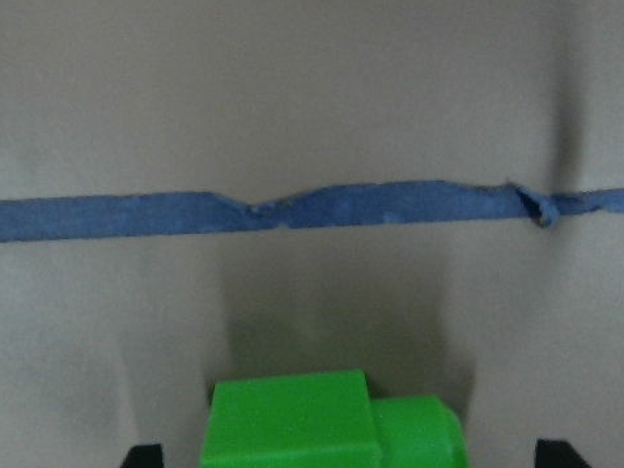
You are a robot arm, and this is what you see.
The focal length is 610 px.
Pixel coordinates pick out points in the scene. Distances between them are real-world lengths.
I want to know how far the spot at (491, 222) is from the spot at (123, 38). 9.2 cm.
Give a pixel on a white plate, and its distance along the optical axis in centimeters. I don't see any white plate in this image.
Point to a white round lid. There isn't a white round lid in this view.
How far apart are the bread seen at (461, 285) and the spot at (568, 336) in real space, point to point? I'd need a view that shows the bread, and this one doesn't.
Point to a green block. (317, 460)
